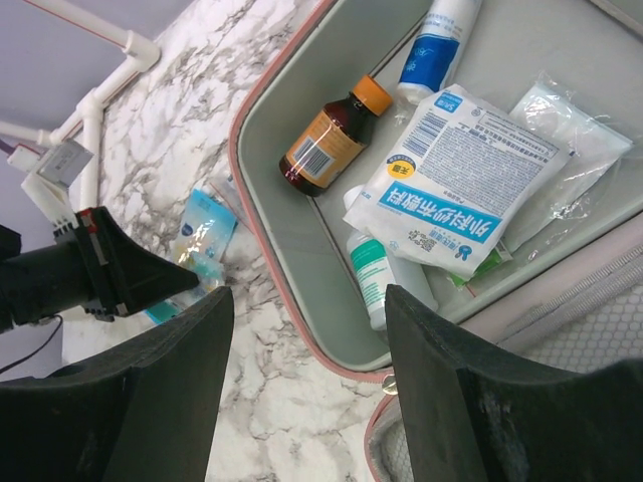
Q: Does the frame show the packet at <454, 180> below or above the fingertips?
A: Above.
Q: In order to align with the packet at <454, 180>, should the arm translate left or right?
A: Right.
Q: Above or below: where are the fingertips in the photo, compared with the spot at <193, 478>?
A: Above.
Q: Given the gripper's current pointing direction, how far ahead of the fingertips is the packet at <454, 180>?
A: 99 millimeters.
